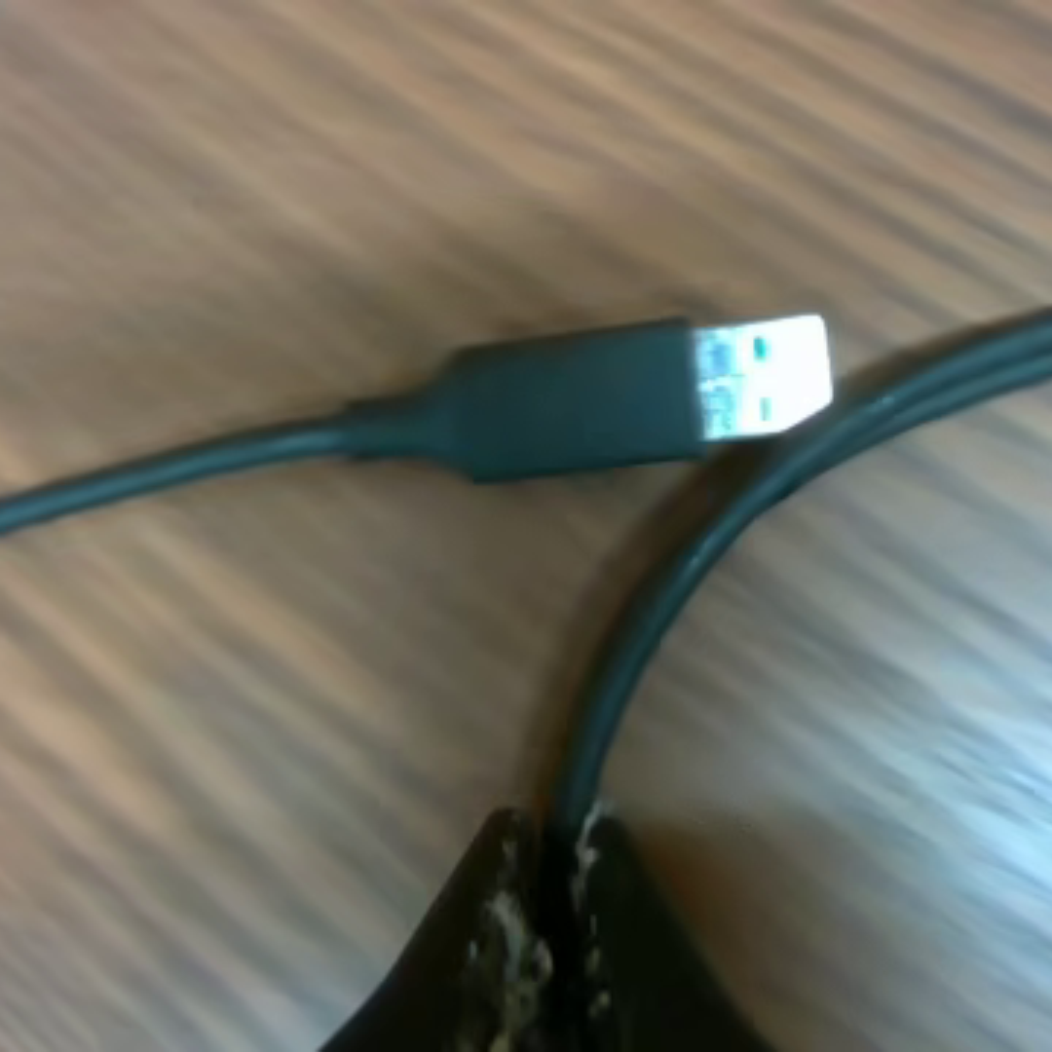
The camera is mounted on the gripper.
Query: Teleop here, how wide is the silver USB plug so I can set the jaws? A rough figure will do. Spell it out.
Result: Fourteen millimetres.
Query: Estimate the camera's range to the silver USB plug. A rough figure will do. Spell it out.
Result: Ninety-eight millimetres.
